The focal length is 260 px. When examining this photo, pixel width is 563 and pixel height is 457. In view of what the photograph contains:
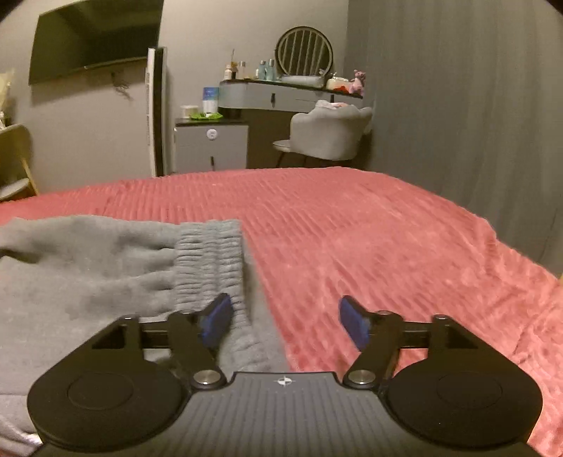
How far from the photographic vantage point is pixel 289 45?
151.5cm

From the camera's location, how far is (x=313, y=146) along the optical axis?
138.2 centimetres

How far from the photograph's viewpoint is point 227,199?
41.5 cm

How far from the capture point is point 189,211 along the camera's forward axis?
36.1 centimetres

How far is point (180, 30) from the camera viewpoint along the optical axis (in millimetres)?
1216

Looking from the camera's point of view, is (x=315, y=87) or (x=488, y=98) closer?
(x=488, y=98)

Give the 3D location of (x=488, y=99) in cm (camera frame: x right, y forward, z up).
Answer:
(88.3, 76.6, 61.9)

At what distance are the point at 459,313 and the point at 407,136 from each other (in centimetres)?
135.7

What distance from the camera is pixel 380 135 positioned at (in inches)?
59.58

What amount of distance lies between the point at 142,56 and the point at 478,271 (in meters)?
1.977

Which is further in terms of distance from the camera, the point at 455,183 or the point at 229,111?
the point at 229,111

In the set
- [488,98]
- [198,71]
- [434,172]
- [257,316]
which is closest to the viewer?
[257,316]

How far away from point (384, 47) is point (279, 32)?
0.745 meters

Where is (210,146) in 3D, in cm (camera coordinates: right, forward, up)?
(-42.6, 136.2, 53.0)

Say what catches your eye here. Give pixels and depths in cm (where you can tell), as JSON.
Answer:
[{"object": "ribbed waistband", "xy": [210, 253]}, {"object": "grey cabinet", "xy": [210, 144], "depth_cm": 135.7}, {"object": "curtain", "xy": [458, 105], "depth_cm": 92.8}, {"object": "pale chair", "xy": [330, 133], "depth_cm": 131.5}, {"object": "round mirror", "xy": [304, 52]}, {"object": "pants", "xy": [88, 266]}]

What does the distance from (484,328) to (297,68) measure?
1961 millimetres

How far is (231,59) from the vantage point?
1443 mm

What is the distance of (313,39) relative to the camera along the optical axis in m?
1.544
